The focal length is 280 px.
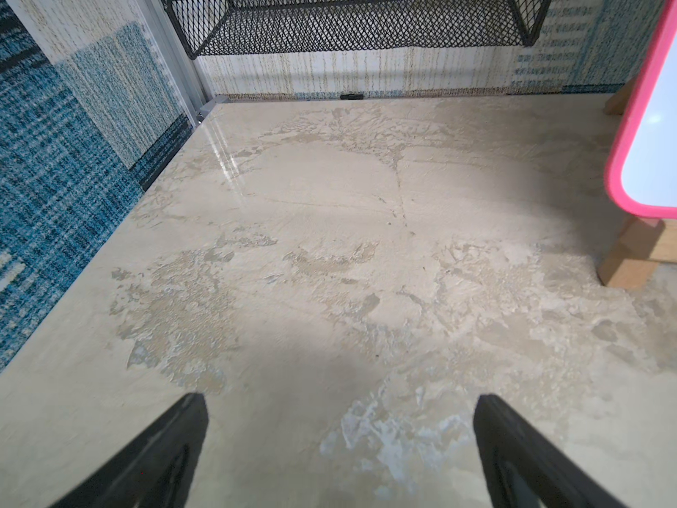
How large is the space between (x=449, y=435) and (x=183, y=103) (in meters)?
0.483

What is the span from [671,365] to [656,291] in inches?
1.88

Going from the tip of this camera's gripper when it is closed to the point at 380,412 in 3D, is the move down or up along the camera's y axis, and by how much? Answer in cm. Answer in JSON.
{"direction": "down", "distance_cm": 3.1}

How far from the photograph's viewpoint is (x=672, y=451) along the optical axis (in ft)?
0.429

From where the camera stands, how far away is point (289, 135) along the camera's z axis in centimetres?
33.8

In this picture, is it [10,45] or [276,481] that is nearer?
[276,481]

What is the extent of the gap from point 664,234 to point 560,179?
121 millimetres

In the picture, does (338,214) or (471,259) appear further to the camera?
(338,214)

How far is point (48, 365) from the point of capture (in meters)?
0.193

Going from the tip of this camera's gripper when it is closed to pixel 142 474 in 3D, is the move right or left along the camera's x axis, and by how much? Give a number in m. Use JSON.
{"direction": "left", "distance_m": 0.045}

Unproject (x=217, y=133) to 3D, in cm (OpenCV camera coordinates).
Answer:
(-15.3, -14.3, 35.8)

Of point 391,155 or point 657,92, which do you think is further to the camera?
point 391,155

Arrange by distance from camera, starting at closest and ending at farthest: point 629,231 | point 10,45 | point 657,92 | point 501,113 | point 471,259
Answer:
point 657,92, point 629,231, point 471,259, point 10,45, point 501,113

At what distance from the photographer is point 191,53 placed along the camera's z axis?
11.55 inches

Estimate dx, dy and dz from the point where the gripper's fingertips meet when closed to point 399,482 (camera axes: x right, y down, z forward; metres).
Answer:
(0.027, 0.053, 0.040)

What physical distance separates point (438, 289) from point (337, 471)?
0.116 metres

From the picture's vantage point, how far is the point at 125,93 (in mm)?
335

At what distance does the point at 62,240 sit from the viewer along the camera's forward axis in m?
0.278

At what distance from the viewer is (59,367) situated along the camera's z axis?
7.56 inches

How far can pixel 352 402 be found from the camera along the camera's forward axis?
6.26 inches

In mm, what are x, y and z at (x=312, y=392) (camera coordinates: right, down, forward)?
(-15, 74, 165)

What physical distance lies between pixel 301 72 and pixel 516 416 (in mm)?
415

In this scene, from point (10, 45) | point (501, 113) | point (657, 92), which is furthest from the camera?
point (501, 113)

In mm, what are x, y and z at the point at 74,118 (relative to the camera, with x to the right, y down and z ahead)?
(-264, -127, 285)

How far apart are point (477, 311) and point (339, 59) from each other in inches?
13.13

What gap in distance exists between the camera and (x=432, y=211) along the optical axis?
9.44 inches

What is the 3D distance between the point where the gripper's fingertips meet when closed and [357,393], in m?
0.070
